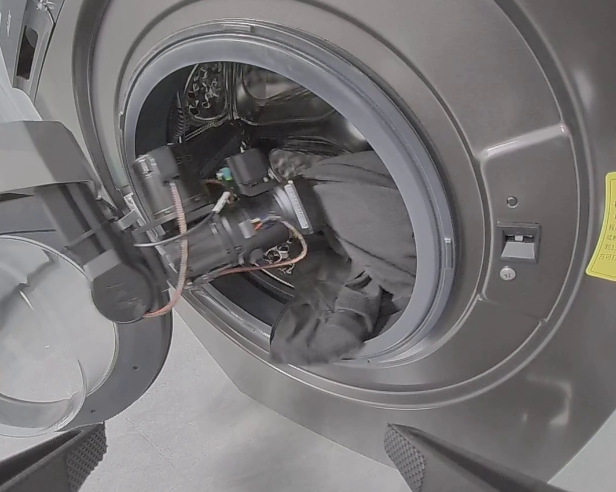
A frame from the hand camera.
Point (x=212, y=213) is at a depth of 245 mm.
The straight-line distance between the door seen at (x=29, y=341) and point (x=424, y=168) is 499 mm.
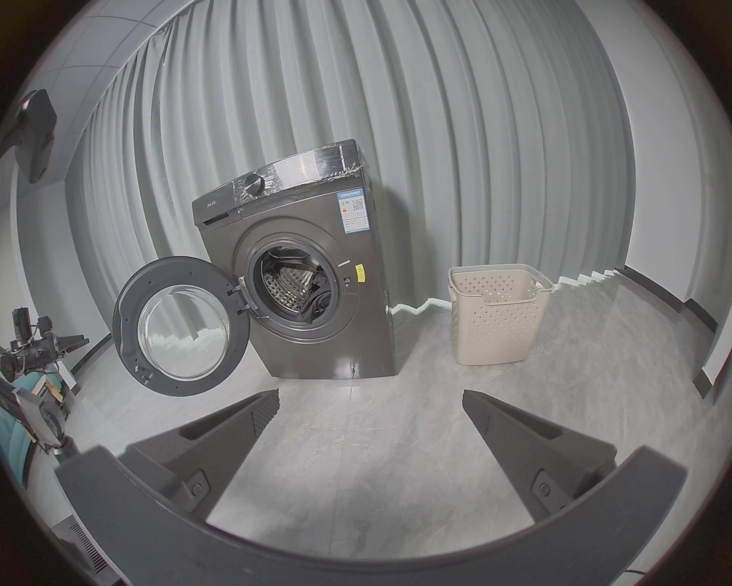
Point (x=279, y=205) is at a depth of 496 mm.
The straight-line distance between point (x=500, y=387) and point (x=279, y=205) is 971 mm.
